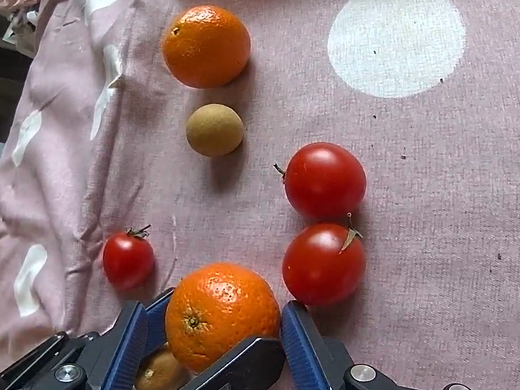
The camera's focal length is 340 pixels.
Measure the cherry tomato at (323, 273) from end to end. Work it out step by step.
Actual span ≈ 2.7 cm
Edges: (323, 223), (323, 304)
Span in the image = 304 - 223 = 81 px
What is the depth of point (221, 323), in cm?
10.9
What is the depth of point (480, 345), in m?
0.08
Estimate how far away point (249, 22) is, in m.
0.18
